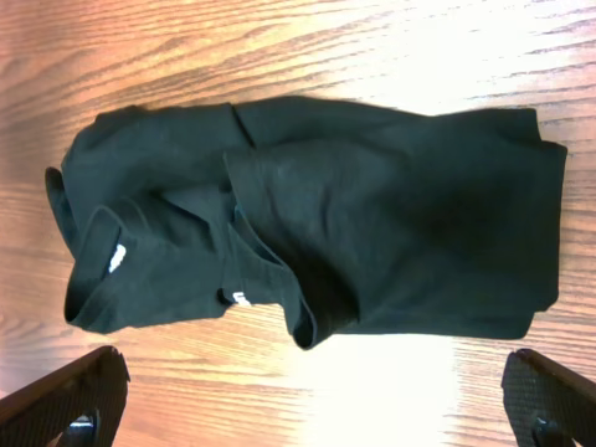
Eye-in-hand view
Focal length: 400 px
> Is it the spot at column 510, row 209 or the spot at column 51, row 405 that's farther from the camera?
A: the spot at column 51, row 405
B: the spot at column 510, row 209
B: the spot at column 510, row 209
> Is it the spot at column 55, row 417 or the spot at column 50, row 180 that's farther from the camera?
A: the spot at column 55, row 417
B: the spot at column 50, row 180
B: the spot at column 50, row 180
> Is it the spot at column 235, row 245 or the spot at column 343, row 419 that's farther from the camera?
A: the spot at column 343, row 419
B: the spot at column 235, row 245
A: the spot at column 343, row 419
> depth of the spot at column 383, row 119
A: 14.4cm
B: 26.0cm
B: 26.0cm
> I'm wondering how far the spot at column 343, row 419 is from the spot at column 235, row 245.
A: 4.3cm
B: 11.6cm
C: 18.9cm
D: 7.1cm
C: 18.9cm
